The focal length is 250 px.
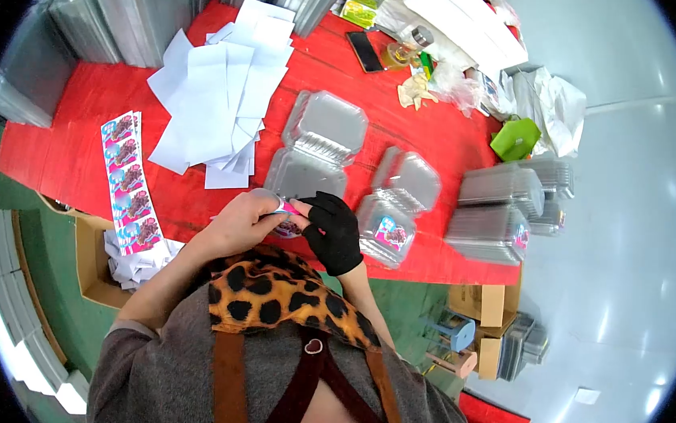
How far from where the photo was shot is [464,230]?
0.710 m

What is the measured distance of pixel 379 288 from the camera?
2.036 metres

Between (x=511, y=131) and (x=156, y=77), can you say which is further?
(x=511, y=131)

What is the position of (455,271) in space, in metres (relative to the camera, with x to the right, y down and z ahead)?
(0.455, 0.236, 0.856)

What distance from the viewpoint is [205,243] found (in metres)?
0.288

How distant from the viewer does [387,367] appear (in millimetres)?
227

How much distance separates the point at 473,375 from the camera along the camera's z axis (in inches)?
121.32

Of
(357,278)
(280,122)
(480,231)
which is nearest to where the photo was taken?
(357,278)

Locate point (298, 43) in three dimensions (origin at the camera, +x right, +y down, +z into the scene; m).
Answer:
(-0.116, -0.484, 0.585)

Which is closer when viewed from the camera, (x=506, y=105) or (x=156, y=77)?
(x=156, y=77)

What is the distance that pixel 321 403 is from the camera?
0.154 metres

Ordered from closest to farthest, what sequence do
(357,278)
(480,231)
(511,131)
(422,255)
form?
(357,278) → (480,231) → (422,255) → (511,131)

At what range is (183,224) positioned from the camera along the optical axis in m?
0.463

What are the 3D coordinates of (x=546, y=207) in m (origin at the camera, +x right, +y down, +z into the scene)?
(0.823, -0.012, 0.711)

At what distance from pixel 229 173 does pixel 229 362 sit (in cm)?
41.4

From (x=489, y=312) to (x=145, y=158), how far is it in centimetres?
256.2

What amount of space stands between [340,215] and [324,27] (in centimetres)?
64.2

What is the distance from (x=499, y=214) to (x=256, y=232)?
688 millimetres

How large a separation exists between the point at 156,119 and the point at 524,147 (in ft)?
4.815

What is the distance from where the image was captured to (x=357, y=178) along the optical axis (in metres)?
0.653

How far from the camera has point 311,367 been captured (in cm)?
18.3

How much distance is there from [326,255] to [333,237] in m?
0.032
